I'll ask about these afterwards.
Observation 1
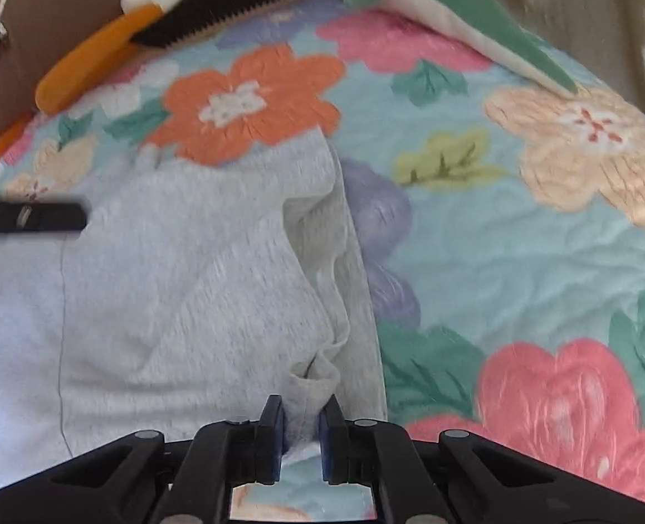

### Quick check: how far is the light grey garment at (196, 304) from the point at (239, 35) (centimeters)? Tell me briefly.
Around 33.9 cm.

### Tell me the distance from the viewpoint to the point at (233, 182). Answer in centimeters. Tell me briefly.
It's roughly 23.6 cm from the lens.

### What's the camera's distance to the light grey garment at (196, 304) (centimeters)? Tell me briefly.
It's roughly 17.3 cm from the lens.

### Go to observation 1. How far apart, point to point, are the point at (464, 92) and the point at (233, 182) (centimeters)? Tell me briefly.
16.9 cm or so.

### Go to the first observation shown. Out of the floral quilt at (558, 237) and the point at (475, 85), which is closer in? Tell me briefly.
The floral quilt at (558, 237) is the nearer one.

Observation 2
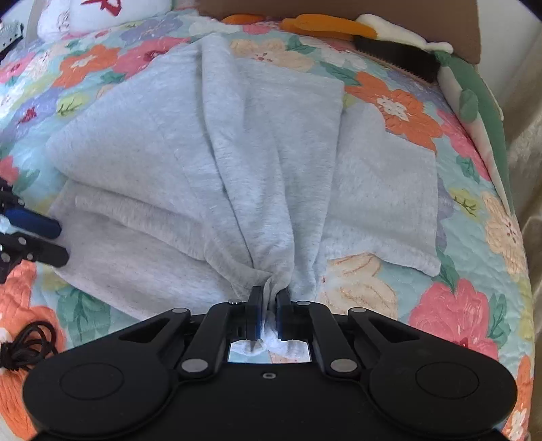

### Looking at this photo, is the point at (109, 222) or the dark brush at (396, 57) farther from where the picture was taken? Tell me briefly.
the dark brush at (396, 57)

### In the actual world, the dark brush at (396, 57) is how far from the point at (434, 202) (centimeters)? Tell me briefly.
Straight line: 37.0 cm.

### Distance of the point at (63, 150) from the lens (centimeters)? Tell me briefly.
The point at (63, 150) sits about 17.4 cm away.

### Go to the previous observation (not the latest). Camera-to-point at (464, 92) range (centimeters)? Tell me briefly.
I'd estimate 26.2 cm.

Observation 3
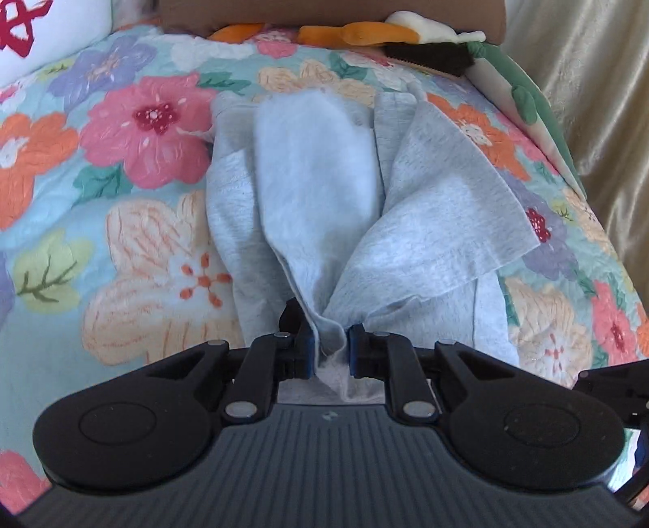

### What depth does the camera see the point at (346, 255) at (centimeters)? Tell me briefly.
Around 16.7 cm.

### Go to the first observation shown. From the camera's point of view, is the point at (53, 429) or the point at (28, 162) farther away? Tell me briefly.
The point at (28, 162) is farther.

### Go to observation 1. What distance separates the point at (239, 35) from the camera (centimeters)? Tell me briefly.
I'd estimate 38.9 cm.

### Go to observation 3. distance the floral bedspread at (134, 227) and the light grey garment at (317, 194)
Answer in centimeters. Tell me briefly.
Just about 11.6 cm.

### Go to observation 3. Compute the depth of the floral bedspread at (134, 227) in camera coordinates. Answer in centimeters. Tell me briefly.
Roughly 16.2 cm.

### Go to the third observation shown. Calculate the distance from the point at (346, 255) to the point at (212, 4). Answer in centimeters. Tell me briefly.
Straight line: 39.6 cm.

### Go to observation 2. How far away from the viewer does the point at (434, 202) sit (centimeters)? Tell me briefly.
It's roughly 24.7 cm from the lens.

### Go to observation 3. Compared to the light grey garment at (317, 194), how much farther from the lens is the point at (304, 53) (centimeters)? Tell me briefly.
Estimated 17.0 cm.

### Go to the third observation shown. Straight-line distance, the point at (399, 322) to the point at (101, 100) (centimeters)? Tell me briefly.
approx 33.7 cm

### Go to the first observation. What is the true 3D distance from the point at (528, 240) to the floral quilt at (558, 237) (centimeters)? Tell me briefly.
Around 1.8 cm.

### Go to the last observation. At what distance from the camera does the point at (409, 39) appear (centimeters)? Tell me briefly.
About 37.6 cm.

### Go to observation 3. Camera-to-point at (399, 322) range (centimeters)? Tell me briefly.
15.3 cm from the camera.

